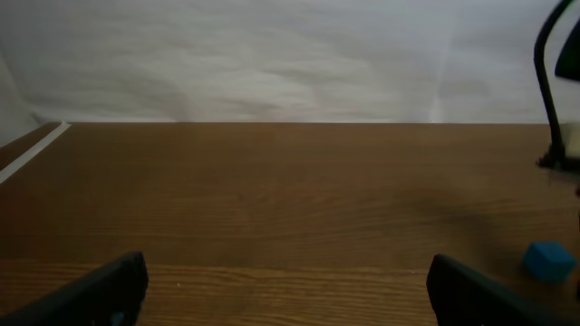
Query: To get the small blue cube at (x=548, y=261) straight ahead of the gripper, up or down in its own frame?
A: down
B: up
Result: A
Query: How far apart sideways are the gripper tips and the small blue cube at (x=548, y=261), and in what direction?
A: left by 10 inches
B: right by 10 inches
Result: B
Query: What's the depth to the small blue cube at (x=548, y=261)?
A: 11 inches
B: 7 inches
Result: A
